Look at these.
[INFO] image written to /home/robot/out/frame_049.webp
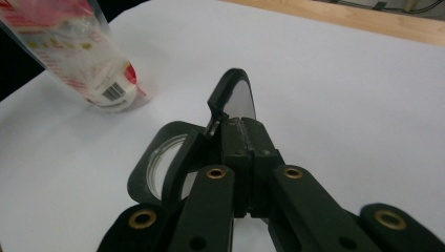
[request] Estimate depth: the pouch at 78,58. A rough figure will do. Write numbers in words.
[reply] Twenty-six centimetres.
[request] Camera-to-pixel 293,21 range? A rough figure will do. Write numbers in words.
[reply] Thirty-six centimetres.
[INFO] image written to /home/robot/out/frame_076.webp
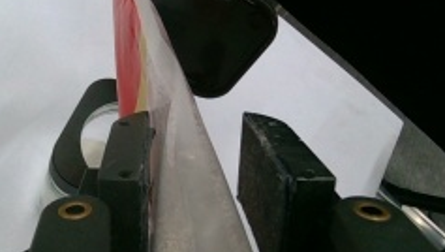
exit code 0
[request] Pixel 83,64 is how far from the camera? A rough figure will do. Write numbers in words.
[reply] Thirty-three centimetres.
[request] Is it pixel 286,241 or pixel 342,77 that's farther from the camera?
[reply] Pixel 342,77.
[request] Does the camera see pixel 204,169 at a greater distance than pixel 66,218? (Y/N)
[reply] Y.
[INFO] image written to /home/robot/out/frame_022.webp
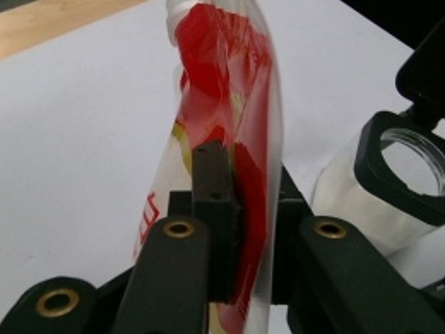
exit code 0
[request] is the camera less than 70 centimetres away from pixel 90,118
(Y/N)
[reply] Y.
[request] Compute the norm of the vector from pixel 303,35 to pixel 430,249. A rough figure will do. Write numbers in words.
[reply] Twenty-seven centimetres.
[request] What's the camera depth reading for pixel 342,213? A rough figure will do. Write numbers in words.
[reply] Twenty-nine centimetres.
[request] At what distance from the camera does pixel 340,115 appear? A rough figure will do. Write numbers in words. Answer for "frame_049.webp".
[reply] Twenty-five centimetres.
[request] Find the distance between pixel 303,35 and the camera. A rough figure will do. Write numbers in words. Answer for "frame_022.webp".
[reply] Forty-six centimetres.
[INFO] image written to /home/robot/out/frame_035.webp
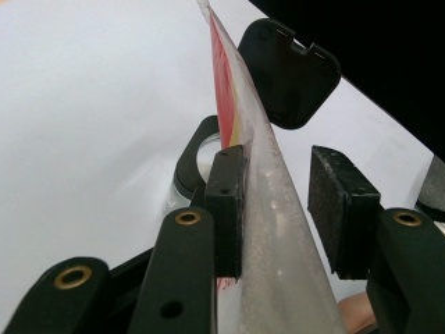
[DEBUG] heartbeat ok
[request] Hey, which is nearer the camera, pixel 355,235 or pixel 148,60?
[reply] Pixel 355,235.
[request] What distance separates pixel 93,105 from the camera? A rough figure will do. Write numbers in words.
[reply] Thirty-one centimetres.
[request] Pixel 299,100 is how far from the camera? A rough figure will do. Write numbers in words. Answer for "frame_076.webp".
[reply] Forty-three centimetres.
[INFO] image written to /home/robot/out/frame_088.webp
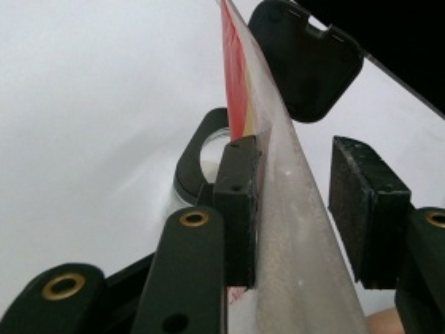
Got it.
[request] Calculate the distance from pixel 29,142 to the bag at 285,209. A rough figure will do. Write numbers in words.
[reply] Twenty-six centimetres.
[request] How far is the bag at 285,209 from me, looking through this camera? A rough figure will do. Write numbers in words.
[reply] Nine centimetres.
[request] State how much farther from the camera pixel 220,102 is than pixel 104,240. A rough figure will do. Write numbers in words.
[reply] Eight centimetres.
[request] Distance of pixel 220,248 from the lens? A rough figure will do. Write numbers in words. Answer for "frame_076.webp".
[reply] Eight centimetres.
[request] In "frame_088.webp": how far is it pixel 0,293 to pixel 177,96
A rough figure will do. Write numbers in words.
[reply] Twenty-one centimetres.
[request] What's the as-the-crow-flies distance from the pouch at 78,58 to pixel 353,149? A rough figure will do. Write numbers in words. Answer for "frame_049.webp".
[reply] Thirty-two centimetres.
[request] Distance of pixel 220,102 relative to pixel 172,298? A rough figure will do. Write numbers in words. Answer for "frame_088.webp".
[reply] Thirty-one centimetres.
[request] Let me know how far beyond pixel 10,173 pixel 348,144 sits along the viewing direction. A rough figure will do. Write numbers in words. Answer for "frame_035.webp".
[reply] Twelve centimetres.
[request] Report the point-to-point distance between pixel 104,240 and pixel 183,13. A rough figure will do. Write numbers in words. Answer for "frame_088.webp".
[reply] Twenty-six centimetres.
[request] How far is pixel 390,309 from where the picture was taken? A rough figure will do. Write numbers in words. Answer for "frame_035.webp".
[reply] Six centimetres.
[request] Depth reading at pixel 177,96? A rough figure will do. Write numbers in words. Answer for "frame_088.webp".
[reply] Thirty-four centimetres.
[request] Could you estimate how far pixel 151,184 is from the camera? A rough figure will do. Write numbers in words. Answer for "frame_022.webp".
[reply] Twenty-eight centimetres.
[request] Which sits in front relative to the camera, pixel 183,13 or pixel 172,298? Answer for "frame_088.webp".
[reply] Pixel 172,298.
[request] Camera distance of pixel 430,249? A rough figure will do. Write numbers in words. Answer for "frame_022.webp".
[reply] Thirty-three centimetres.
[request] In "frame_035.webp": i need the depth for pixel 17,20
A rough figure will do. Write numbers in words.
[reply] Thirty-three centimetres.
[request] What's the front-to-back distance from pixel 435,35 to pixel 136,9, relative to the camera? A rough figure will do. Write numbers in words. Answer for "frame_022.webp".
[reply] Fourteen centimetres.
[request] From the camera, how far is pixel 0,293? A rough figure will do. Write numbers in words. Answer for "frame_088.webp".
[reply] Twenty-four centimetres.
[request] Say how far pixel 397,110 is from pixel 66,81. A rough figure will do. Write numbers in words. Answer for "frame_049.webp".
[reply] Forty centimetres.
